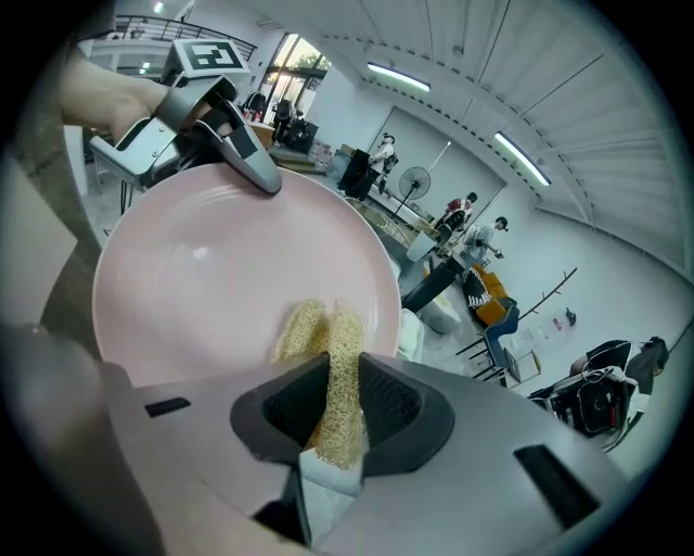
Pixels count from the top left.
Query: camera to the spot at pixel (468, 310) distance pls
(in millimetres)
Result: 2409 millimetres
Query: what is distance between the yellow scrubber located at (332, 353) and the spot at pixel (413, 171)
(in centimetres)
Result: 420.8 centimetres
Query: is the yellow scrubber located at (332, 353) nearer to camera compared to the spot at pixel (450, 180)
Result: Yep
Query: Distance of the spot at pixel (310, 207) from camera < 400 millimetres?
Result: Yep
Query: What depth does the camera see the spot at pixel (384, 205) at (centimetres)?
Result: 407.6 centimetres
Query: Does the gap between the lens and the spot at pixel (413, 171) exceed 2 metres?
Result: Yep
